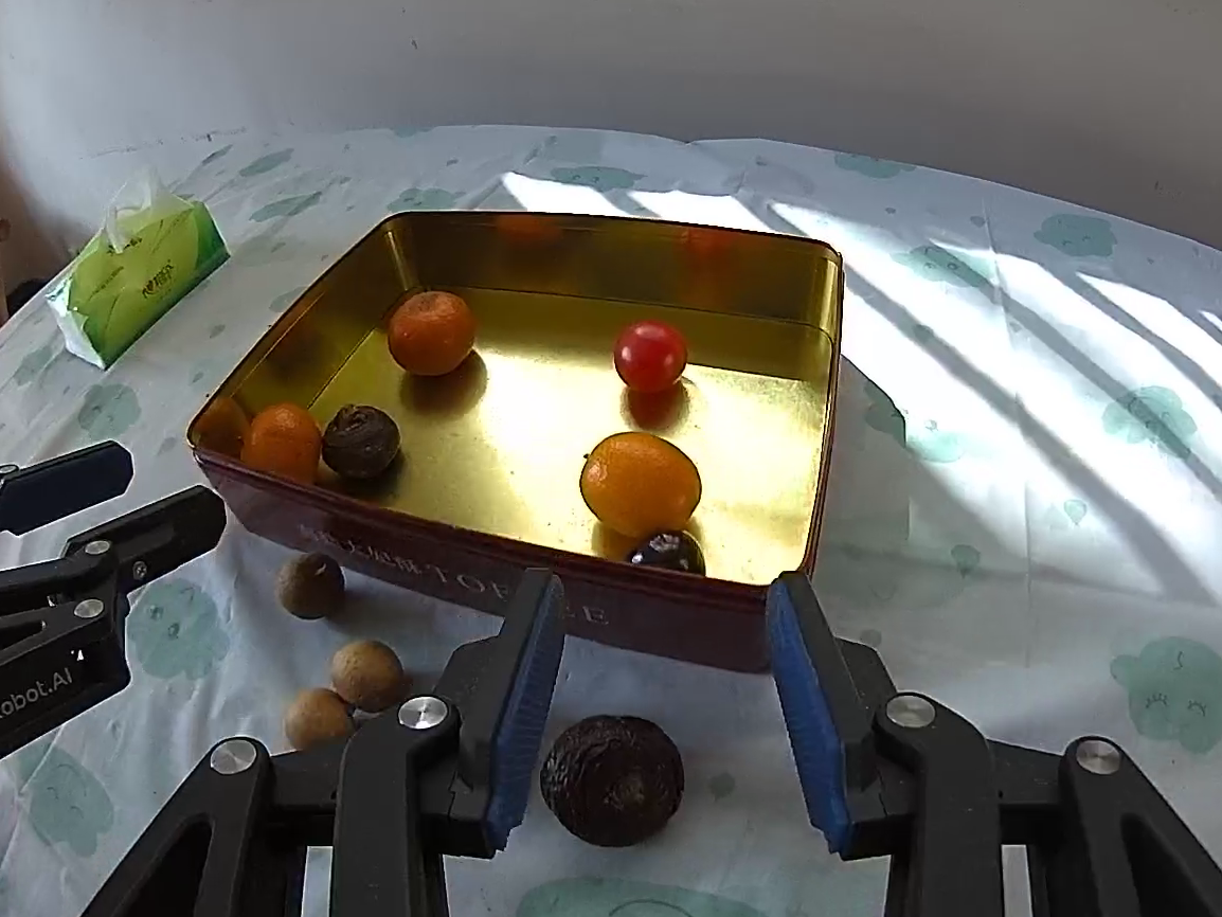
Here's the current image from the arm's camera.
1. closer to camera: the cherry tomato near [646, 349] or the small dark fruit near [676, 551]?
the small dark fruit
2. I need the width of the cherry tomato near [646, 349]. No need to be exact.
30 millimeters
3. How far off is the cloth from whoever took this picture? No need to be exact.
226 millimeters
4. Based on this photo, what's the distance between the wrinkled dark fruit near [611, 779] and the small dark fruit near [676, 551]? No need to be exact.
73 millimeters
5. If you stretched a string from the cherry tomato near [646, 349] straight to the cloth near [1140, 493], how long would it be? No need to be exact.
226 millimeters
